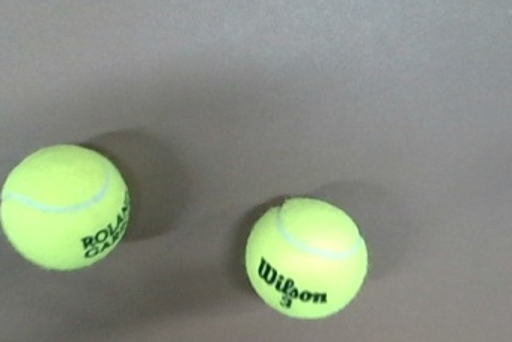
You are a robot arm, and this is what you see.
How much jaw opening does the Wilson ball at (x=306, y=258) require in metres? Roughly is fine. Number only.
0.07
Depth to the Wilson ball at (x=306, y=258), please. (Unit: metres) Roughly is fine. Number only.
0.30
